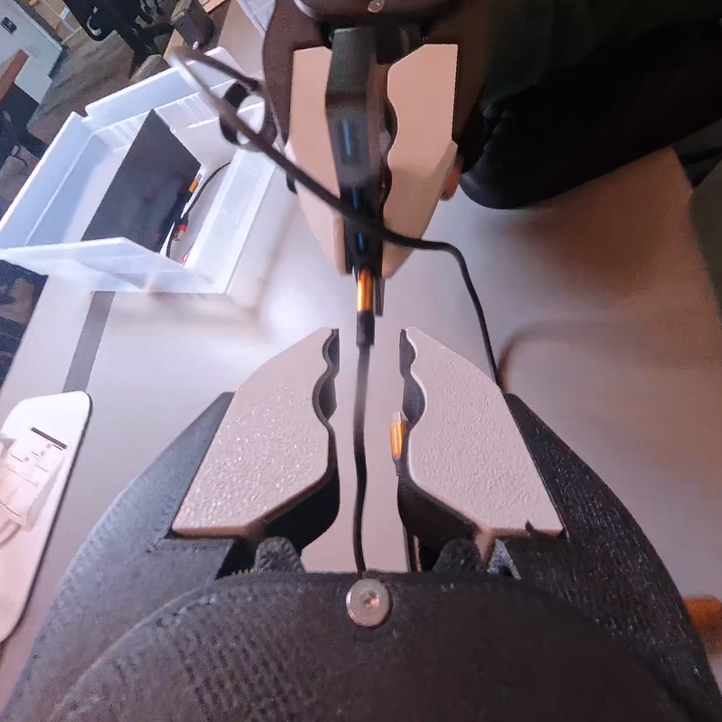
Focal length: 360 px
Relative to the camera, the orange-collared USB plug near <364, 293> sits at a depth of 14 cm.
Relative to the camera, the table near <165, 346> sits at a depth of 38 cm.
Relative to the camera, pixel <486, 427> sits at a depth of 8 cm.
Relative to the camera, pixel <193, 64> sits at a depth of 34 cm.
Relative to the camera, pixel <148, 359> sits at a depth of 38 cm.
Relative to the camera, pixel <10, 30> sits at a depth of 420 cm.
